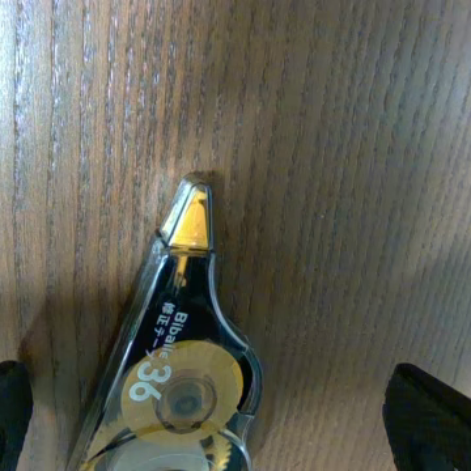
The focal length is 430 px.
Query: Figure out the distance from the fingertips to the correction tape dispenser at <175, 381>. Tell me briefly.
Result: 0.006 meters in a straight line.
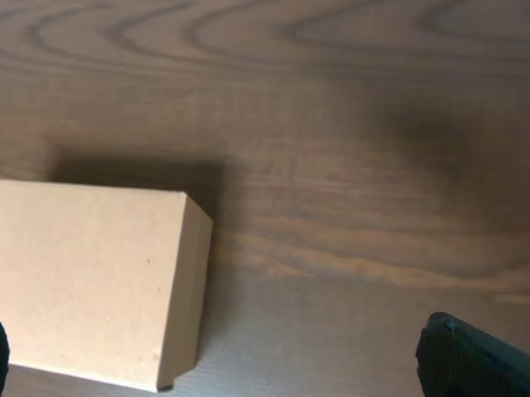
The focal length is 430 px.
Query: Figure out the distance from the fingertips to the container at <65, 280>. Tell me briefly.
Result: 0.240 meters in a straight line.
